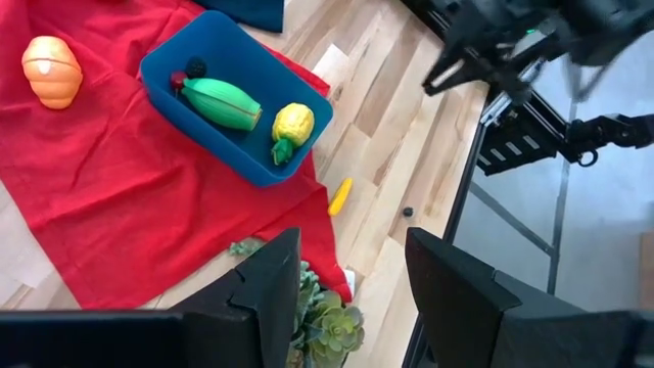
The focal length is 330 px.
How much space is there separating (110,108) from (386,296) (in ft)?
1.347

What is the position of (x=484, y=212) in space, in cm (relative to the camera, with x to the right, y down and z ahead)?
(91.1, 14.7, 192.9)

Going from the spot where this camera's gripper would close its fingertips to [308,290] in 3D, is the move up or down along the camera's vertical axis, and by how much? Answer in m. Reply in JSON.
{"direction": "down", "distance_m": 0.076}

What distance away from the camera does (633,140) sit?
0.653 meters

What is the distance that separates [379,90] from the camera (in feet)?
1.824

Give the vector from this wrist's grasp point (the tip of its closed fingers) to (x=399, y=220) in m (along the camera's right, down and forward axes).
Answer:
(0.097, 0.032, 0.397)

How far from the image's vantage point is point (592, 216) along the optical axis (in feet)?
8.259

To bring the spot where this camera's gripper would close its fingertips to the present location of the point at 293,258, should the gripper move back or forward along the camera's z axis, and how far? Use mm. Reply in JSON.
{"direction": "back", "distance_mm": 23}

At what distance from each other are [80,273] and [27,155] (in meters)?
0.124

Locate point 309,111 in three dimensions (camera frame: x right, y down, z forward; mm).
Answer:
(-25, -93, 412)

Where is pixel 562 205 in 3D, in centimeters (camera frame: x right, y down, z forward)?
(168.0, 13.6, 236.0)

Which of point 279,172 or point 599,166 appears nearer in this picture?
point 279,172

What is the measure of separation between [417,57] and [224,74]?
1.227 feet

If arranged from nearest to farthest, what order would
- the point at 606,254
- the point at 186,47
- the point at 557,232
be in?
the point at 186,47
the point at 557,232
the point at 606,254

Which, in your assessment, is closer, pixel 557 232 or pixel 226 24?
pixel 226 24

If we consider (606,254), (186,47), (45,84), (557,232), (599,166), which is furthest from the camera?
(599,166)

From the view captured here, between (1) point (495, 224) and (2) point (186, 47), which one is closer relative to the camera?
(2) point (186, 47)

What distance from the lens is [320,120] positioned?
41.9cm

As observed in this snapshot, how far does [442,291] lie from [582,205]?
3083 millimetres

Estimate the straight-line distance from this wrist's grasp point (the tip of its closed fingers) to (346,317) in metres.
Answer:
0.256

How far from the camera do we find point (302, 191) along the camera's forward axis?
0.432m

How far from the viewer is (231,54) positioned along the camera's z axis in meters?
0.411

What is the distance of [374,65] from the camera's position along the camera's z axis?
1.856 ft

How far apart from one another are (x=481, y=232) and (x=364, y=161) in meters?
1.622

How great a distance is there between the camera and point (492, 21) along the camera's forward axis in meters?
0.348

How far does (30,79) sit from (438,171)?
1.794 feet

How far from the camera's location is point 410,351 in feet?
1.511
